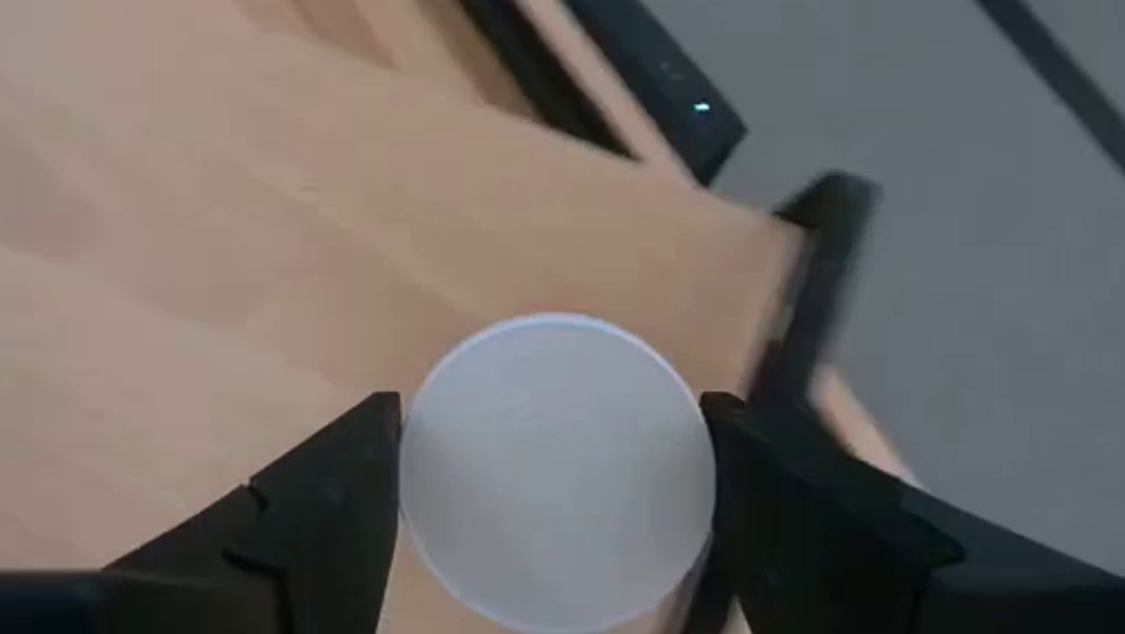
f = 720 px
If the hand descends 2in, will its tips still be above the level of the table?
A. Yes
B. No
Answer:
A
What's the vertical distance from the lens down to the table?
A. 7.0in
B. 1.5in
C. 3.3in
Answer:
A
